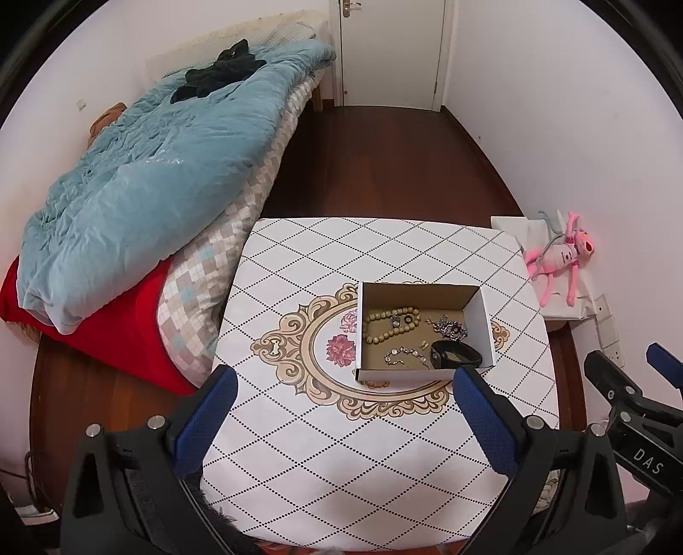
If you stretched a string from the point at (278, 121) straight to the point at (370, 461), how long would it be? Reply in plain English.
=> The Euclidean distance from the point at (278, 121) to the point at (370, 461) measures 85.3 cm.
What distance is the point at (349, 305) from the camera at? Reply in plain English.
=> The camera is separated from the point at (349, 305) by 41.2 cm.
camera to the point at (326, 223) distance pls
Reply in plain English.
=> The camera is separated from the point at (326, 223) by 50.4 cm.
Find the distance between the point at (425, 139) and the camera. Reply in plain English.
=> The point at (425, 139) has a depth from the camera of 152.7 cm.
